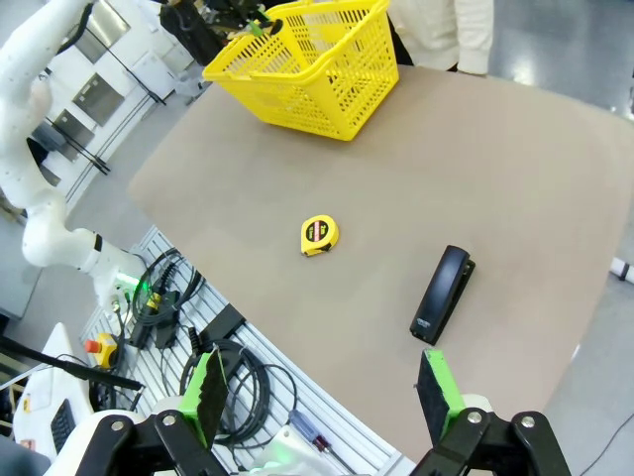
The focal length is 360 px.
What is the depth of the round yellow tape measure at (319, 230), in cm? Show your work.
Physical size ≈ 6.1 cm
Opposite edges: (319, 215), (319, 253)
Size in pixels = 253 - 215 = 38 px
Distance from the camera = focal length · physical size / size in pixels = 360 · 6.1 / 38 = 57.8 cm
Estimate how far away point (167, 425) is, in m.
0.08
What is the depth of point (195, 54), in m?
2.20
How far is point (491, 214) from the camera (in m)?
0.45
